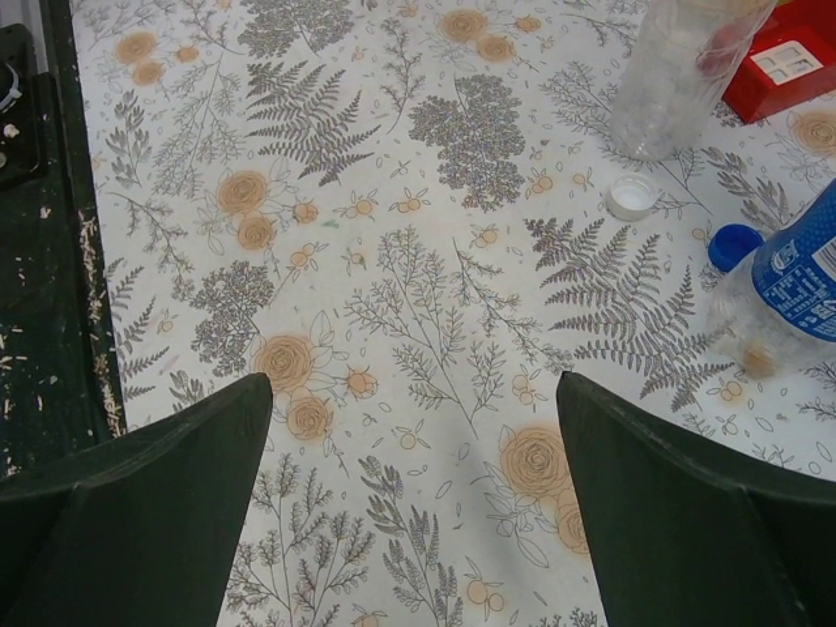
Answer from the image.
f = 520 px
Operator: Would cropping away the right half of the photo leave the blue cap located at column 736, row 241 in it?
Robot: no
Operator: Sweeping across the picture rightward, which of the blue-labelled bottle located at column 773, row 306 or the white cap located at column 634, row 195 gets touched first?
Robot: the white cap
